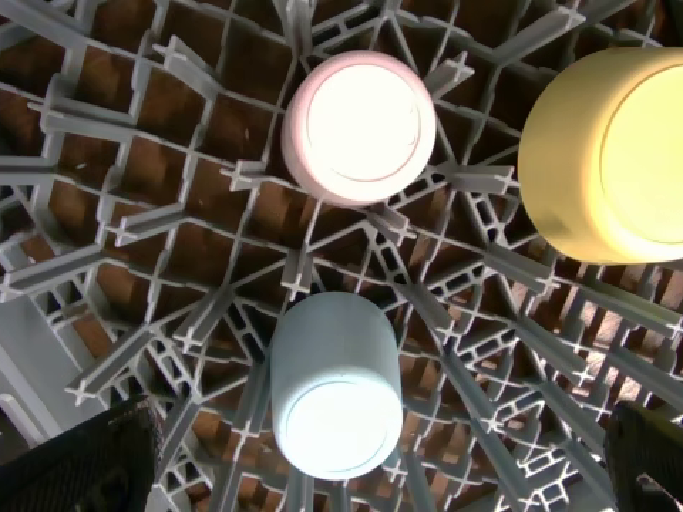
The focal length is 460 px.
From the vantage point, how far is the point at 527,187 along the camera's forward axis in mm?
240

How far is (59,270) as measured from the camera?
0.24 meters

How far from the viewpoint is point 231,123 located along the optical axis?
276 mm

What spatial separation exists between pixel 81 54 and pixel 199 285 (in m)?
0.14

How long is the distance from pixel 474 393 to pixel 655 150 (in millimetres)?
156

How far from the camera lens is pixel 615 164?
7.85 inches

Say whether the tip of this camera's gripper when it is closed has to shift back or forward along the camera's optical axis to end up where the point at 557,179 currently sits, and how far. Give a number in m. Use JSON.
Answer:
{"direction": "forward", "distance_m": 0.124}

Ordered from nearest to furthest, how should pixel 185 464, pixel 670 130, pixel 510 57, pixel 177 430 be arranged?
pixel 670 130, pixel 510 57, pixel 177 430, pixel 185 464

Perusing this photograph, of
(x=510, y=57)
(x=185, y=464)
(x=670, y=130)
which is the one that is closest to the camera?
(x=670, y=130)

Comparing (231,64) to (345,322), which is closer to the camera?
(345,322)

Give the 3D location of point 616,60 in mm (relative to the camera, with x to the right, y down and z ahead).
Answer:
(130, -92, 207)

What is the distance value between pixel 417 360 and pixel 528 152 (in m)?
0.15

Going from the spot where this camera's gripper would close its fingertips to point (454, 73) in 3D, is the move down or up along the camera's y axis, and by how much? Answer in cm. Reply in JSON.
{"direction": "up", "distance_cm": 11.4}

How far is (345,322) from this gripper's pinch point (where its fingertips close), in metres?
0.15

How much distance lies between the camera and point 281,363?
0.752 ft

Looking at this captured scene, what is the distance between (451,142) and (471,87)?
3.5 centimetres

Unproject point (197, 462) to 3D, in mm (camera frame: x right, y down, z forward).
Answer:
(-93, 134, 305)

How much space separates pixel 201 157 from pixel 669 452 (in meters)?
0.26

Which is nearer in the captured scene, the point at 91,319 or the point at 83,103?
the point at 83,103

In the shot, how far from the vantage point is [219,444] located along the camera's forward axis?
0.31 m

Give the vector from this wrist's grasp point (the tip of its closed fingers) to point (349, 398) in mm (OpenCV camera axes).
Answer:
(-3, 27, 106)

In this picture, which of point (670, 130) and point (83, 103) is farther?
point (83, 103)

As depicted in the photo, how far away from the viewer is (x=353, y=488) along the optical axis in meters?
0.32

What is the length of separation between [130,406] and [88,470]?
1.4cm

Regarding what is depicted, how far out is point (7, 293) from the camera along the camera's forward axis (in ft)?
0.69

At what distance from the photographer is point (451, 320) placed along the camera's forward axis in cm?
24.8

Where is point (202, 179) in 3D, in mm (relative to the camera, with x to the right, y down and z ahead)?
(-81, -45, 280)
